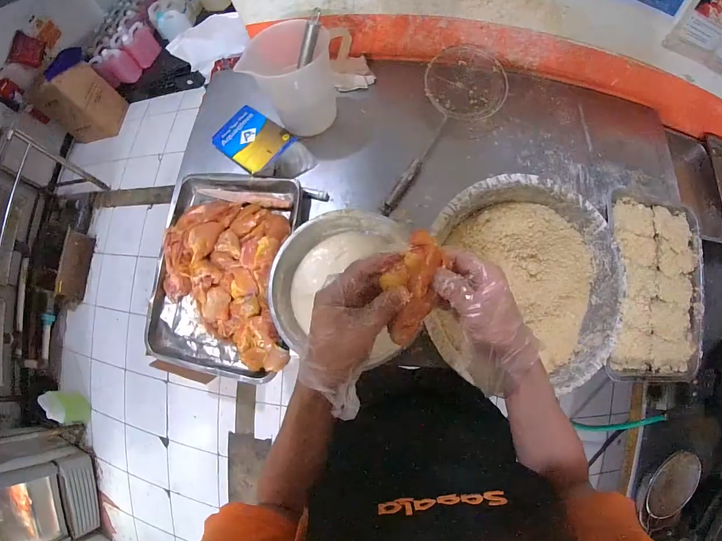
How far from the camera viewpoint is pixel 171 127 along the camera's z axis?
1.73m

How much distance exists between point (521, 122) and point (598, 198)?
231 millimetres

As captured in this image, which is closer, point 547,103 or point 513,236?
point 513,236

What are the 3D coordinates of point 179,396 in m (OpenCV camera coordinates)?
(-0.870, 0.600, 1.468)

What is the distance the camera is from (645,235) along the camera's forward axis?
55.6 centimetres

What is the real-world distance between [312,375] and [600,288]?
0.49m

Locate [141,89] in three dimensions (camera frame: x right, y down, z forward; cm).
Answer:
(-143.4, -117.4, 177.7)

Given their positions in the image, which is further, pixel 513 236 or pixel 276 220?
pixel 276 220

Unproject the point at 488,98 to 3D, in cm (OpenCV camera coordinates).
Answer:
(26.7, -36.7, 65.9)

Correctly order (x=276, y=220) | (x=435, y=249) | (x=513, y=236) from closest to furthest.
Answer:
1. (x=435, y=249)
2. (x=513, y=236)
3. (x=276, y=220)

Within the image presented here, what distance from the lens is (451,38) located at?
616mm

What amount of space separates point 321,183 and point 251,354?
0.34 m

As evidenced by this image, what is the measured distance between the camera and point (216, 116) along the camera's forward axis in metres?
0.71

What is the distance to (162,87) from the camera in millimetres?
1760

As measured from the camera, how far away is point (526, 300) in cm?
54.3

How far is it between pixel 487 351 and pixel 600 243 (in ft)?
1.09

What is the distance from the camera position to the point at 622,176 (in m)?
0.61

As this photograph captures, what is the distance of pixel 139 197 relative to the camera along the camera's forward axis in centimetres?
170.4

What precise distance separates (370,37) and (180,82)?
1.67 m

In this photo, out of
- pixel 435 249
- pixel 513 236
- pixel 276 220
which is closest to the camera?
pixel 435 249

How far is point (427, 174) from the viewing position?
66.1cm

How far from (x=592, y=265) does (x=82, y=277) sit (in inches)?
92.21
